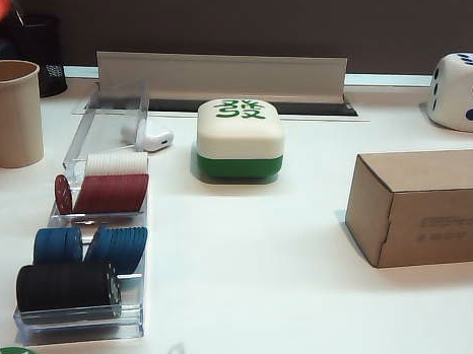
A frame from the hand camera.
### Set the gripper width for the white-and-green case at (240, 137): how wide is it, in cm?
About 8.4 centimetres.

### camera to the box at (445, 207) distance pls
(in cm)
I'd say 33.5 centimetres.

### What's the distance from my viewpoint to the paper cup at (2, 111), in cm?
Its depth is about 44.0 centimetres.

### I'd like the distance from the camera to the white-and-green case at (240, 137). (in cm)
43.5 centimetres from the camera.

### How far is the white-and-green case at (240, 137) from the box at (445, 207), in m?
0.187 metres

